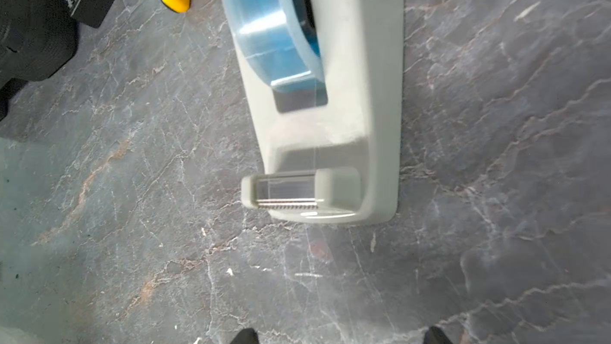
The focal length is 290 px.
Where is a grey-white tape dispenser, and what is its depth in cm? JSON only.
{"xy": [351, 92], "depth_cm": 10.0}
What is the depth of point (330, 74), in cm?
10.1
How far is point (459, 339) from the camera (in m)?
0.111
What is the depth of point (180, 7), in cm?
19.9
